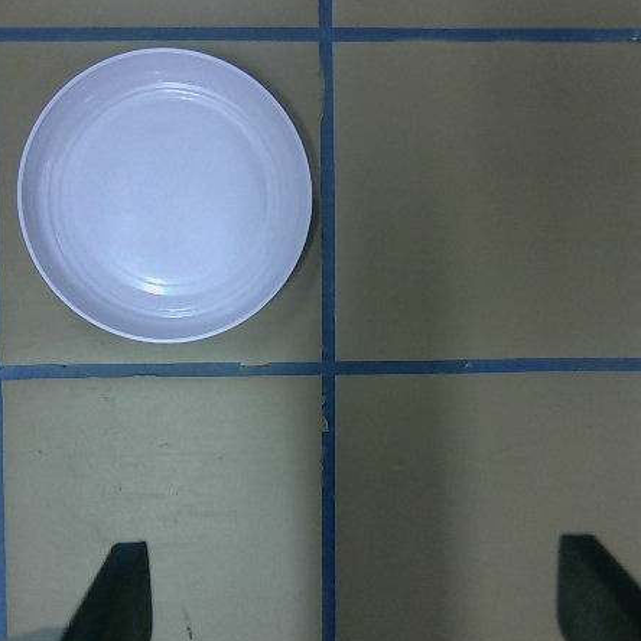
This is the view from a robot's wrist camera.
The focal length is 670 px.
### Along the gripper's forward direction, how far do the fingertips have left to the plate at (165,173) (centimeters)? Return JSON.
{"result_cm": 33.1}

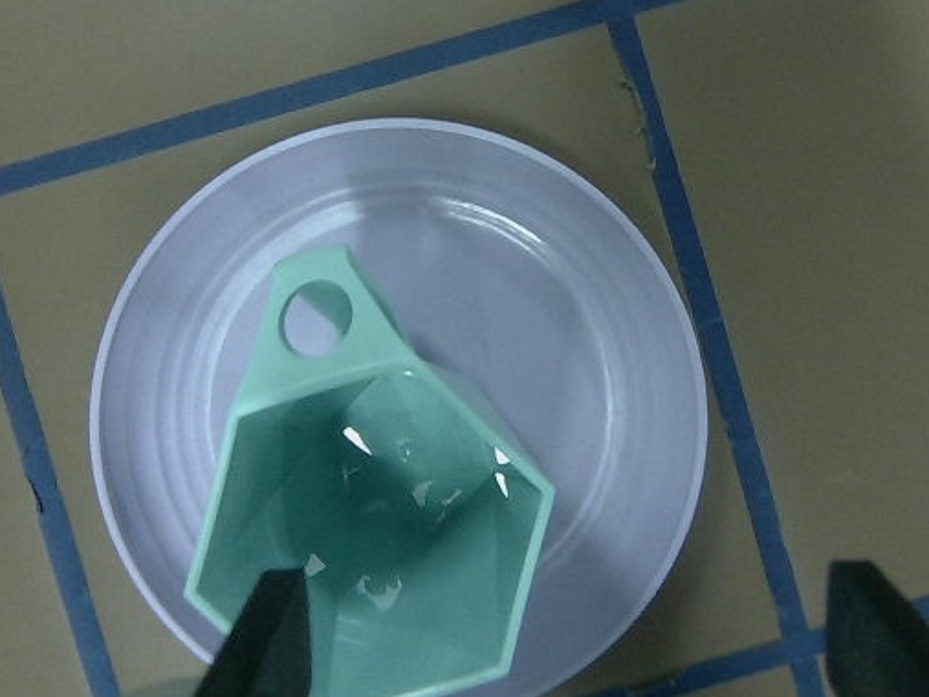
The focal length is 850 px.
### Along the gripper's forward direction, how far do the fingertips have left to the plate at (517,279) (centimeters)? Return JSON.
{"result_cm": 13.9}

